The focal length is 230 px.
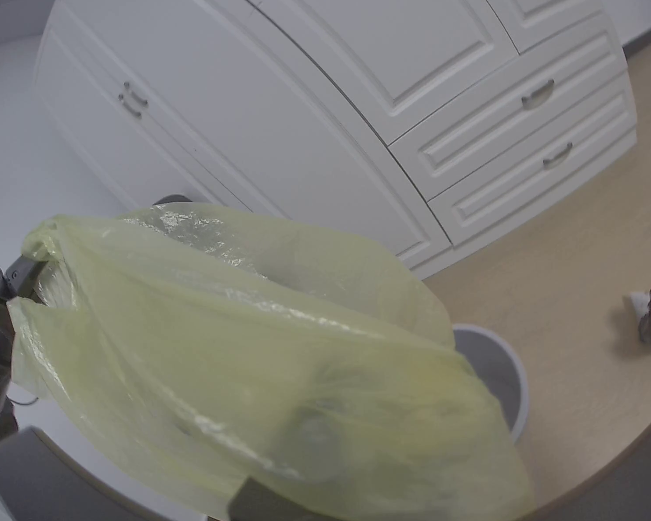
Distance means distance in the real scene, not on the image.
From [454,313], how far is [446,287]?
100 mm

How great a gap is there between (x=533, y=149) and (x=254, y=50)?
0.716m

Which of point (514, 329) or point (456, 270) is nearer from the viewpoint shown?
point (514, 329)

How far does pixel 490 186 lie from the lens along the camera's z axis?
49.9 cm

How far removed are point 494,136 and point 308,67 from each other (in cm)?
45.9

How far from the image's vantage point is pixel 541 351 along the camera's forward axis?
0.349 m

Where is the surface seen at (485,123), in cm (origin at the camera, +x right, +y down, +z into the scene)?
(36.8, -31.5, 40.3)

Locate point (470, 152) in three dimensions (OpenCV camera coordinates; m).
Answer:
(0.348, -0.259, 0.454)

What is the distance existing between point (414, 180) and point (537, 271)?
1.343ft

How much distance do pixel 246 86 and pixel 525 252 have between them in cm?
84.4

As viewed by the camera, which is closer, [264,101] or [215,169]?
[264,101]

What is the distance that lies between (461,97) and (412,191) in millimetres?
257

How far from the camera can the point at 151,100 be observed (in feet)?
1.472

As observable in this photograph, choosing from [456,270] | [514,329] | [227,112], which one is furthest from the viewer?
[456,270]

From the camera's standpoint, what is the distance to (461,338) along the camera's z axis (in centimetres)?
32.6

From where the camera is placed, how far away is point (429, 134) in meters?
0.448

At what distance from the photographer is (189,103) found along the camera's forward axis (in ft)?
1.504

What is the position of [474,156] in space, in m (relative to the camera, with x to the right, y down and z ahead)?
(0.360, -0.252, 0.457)

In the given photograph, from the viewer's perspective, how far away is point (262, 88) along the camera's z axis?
1.407 feet

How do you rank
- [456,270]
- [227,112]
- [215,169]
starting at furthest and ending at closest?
[456,270] > [215,169] > [227,112]

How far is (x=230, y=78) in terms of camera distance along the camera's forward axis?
1.368 ft

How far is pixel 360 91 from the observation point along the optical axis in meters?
0.413
